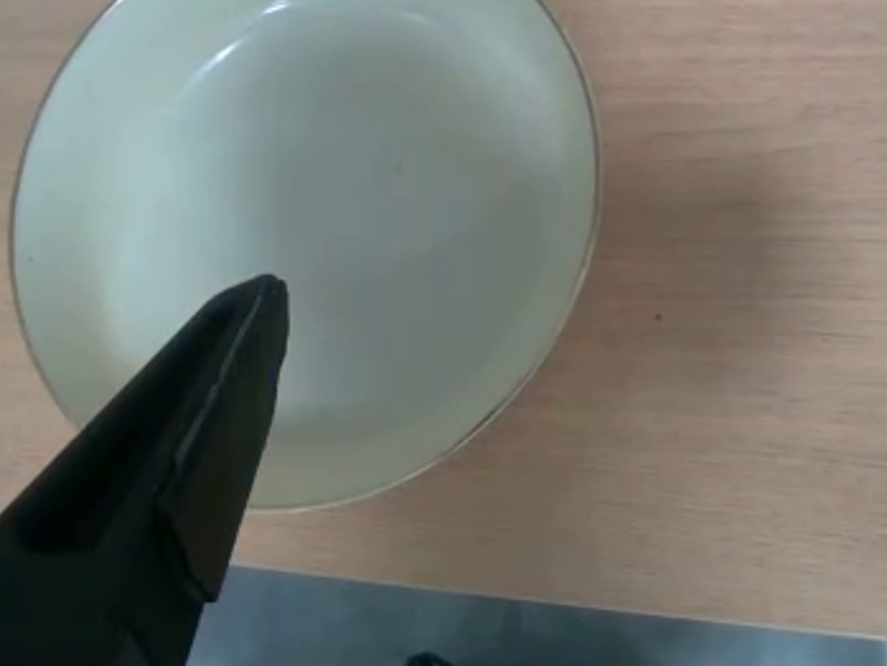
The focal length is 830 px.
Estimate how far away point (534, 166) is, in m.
0.214
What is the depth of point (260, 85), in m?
0.229
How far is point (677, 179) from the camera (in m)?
0.208
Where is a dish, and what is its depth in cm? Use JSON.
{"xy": [313, 191], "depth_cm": 22.0}
